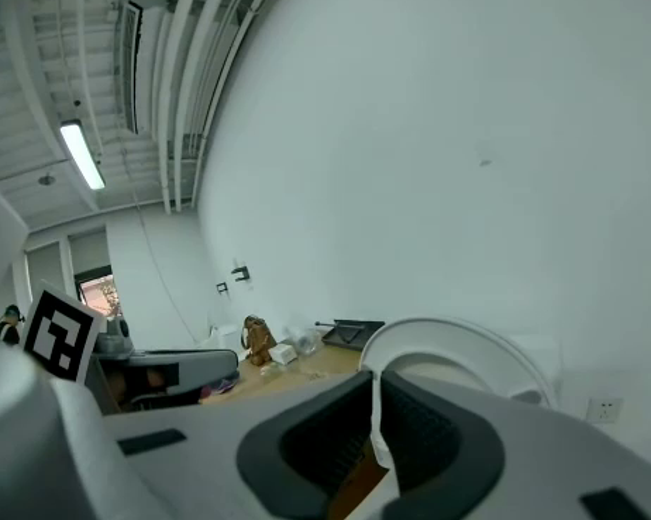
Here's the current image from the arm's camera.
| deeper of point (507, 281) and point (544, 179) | point (507, 281) |
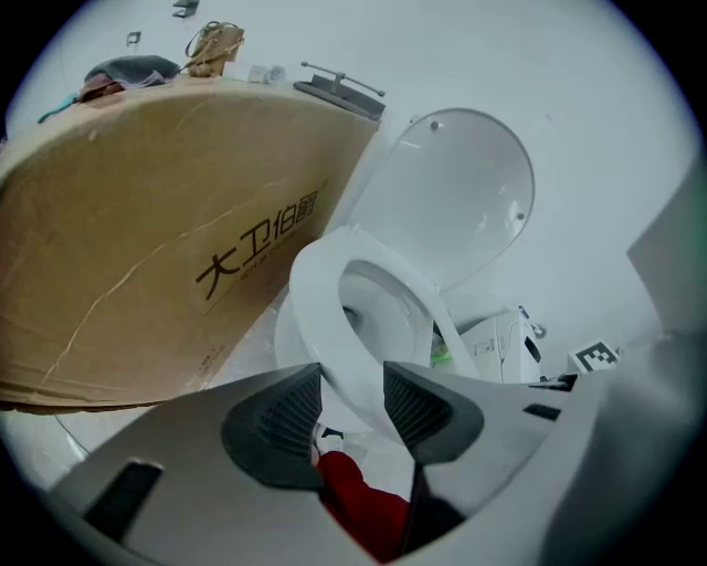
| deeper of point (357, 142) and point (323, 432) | point (323, 432) |
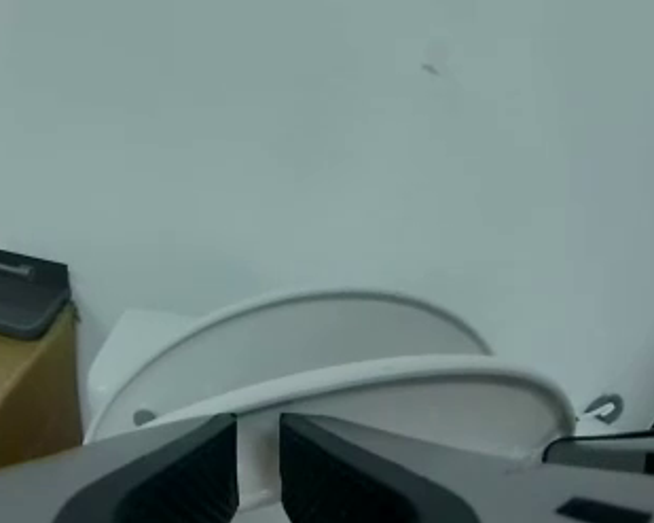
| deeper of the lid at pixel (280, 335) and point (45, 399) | point (45, 399) |
